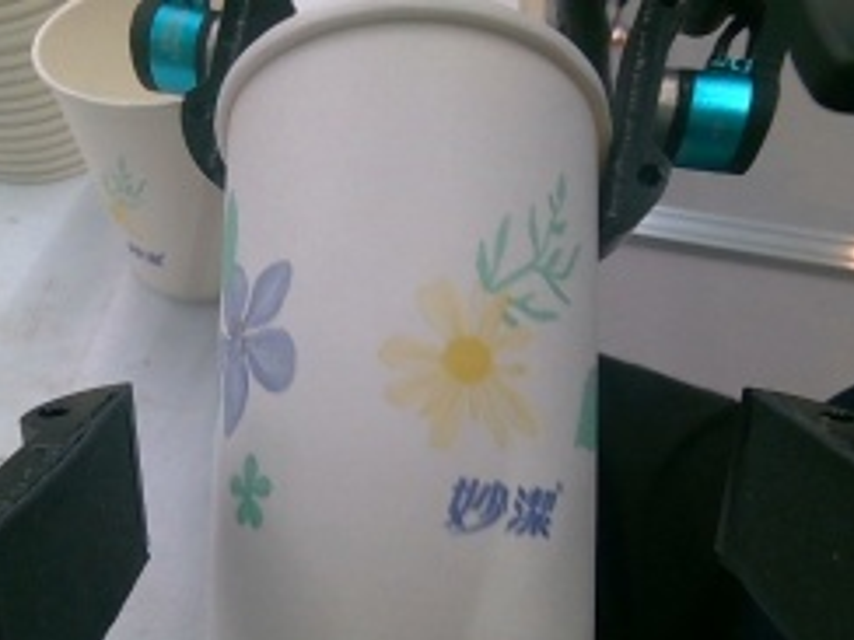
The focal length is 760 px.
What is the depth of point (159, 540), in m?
0.21
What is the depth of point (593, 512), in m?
0.10
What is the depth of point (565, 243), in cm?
9.9
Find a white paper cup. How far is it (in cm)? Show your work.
Location: (411, 127)
Edge pixels: (223, 346), (594, 349)
Size in pixels = √((594 − 223)² + (349 − 346)²) = 371 px
True size ≈ 4.9 cm
Distance = focal length × true size / size in pixels = 760 × 4.9 / 371 = 10.0 cm
